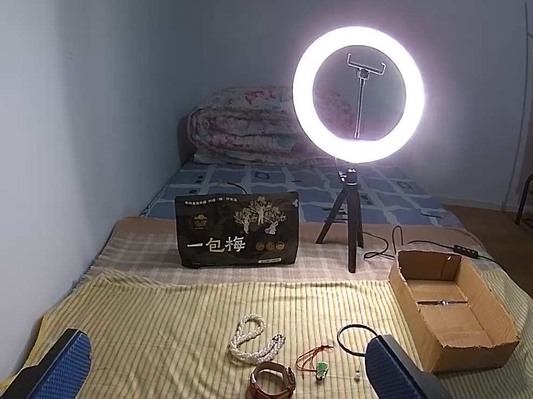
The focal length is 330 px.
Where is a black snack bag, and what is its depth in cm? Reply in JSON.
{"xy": [237, 232], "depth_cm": 63.9}
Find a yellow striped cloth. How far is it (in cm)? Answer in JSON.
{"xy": [143, 385], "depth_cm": 40.5}
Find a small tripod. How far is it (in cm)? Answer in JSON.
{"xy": [353, 210], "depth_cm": 63.3}
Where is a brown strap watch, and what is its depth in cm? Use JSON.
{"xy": [271, 382], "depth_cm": 41.0}
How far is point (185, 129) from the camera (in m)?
1.439
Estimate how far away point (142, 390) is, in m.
0.398
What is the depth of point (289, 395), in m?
0.382
